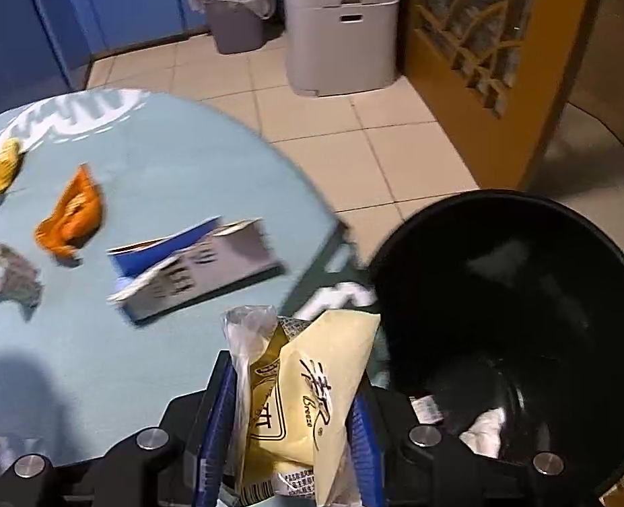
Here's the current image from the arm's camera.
Estimate the true distance between the spot at pixel [202, 460] and the spot at pixel [445, 184]. In metres, please. 1.076 metres
Which is the more faraway one, the spot at pixel [445, 184] or the spot at pixel [37, 498]? The spot at pixel [445, 184]
the depth at the spot at pixel [174, 13] in metres? 1.488 metres
